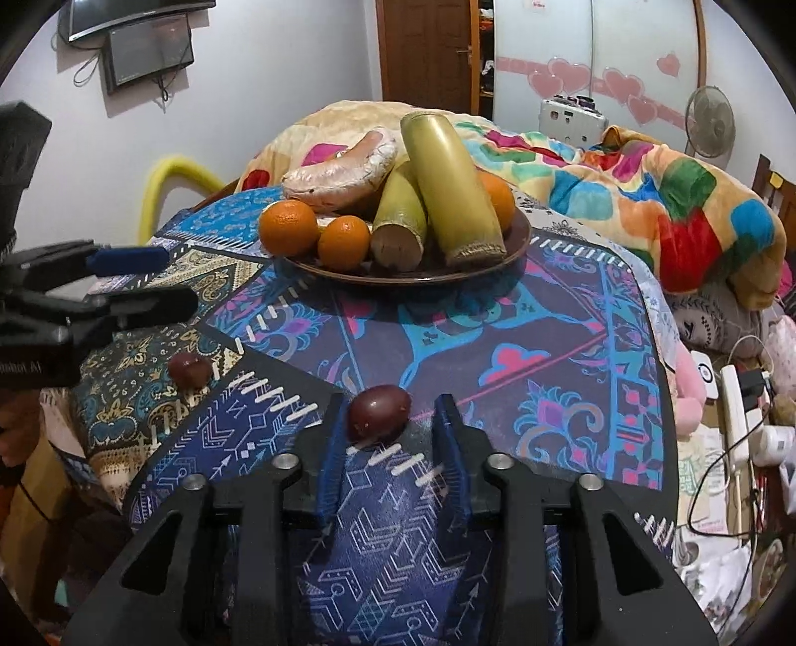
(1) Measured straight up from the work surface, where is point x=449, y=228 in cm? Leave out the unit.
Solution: 4.1
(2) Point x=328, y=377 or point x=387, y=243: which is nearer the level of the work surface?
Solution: point x=328, y=377
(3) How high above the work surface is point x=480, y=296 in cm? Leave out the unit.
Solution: 0.0
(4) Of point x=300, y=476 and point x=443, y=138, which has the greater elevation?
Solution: point x=443, y=138
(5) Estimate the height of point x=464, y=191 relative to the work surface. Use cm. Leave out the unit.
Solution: 5.8
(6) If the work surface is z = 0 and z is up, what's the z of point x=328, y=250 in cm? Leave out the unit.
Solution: 3.0
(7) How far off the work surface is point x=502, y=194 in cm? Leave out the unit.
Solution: 4.3
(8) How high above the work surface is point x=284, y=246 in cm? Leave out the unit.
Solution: 3.4
